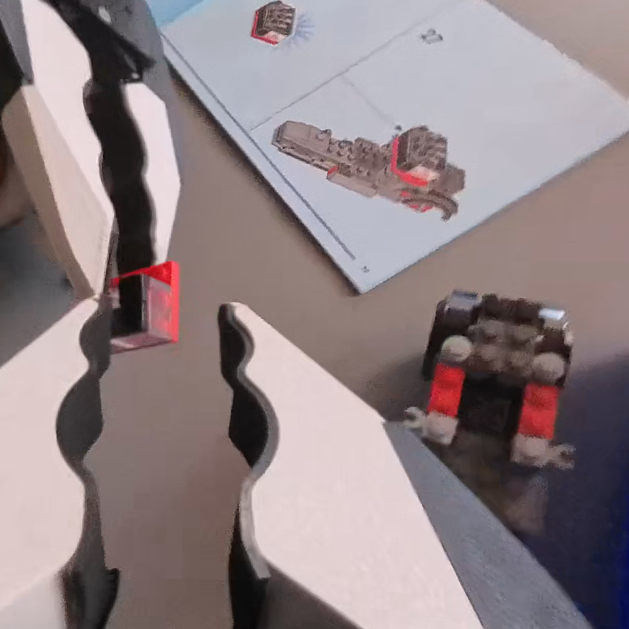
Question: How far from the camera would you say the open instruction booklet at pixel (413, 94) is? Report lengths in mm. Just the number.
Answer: 274

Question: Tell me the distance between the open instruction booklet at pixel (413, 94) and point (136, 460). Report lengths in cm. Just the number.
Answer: 20

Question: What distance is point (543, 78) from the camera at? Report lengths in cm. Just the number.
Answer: 27

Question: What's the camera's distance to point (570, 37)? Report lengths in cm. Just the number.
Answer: 28

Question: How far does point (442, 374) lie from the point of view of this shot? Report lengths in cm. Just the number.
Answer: 19

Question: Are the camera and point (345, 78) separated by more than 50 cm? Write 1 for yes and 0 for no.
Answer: 0

